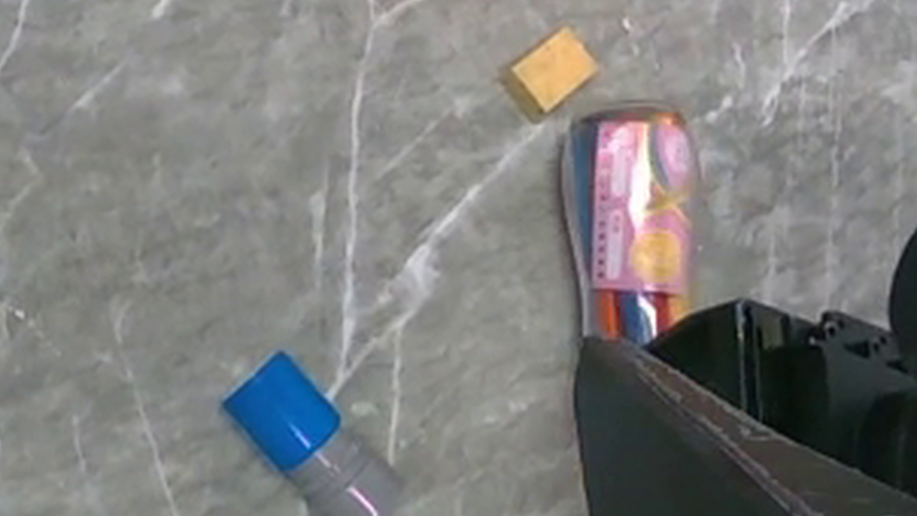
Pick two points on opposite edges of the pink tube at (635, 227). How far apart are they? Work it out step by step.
True size ≈ 4.4 cm
Edges: (569, 227), (690, 227)
Apparent size = 690 - 569 = 121 px
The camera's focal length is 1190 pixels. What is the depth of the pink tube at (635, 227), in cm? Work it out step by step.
Depth = focal length · true size / apparent size = 1190 · 4.4 / 121 = 43.3 cm
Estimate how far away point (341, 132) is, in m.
0.435
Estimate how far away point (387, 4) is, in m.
0.453
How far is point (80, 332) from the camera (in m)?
0.389
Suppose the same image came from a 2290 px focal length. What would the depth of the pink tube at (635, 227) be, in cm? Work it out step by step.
Depth = focal length · true size / apparent size = 2290 · 4.4 / 121 = 83.3 cm
